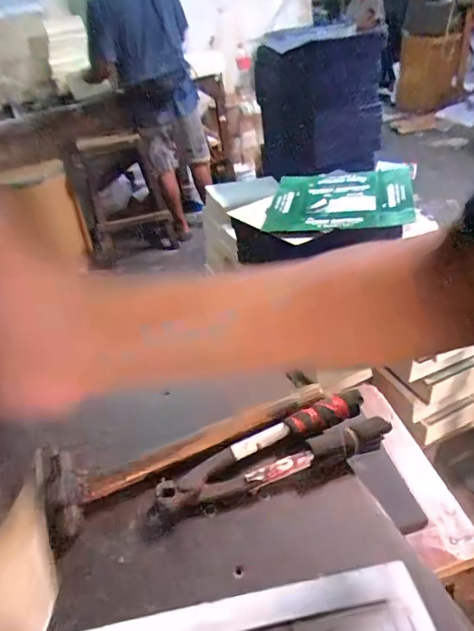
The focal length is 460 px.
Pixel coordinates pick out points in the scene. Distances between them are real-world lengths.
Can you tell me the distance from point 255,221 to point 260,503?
78.2cm

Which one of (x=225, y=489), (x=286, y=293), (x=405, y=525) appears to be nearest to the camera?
(x=286, y=293)

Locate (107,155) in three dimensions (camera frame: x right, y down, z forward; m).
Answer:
(-0.767, -0.951, 2.716)

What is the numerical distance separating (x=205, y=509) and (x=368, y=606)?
147 millimetres

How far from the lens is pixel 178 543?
38.1cm

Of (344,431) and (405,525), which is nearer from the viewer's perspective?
(344,431)

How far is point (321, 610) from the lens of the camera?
0.304 m

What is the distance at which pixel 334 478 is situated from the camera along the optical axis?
0.409m

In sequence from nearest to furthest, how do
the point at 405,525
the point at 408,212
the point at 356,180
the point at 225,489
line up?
the point at 225,489 < the point at 405,525 < the point at 408,212 < the point at 356,180

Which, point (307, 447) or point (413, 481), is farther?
point (413, 481)

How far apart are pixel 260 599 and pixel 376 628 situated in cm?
7.6

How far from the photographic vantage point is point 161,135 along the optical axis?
2.736 metres

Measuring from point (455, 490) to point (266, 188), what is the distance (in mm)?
1033

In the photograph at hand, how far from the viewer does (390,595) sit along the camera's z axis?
1.011 ft

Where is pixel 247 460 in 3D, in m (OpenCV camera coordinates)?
(0.009, 0.133, 0.417)

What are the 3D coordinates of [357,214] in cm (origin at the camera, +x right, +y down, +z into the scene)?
(24.0, -20.2, 90.9)

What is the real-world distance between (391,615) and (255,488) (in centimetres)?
13.8

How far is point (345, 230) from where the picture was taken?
88.5 centimetres

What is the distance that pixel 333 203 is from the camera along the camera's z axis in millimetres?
969

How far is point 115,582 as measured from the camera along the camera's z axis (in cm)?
36.1

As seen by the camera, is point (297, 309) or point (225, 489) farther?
point (225, 489)

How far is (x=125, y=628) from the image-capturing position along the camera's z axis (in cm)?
30.7

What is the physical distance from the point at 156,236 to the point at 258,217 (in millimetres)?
1866
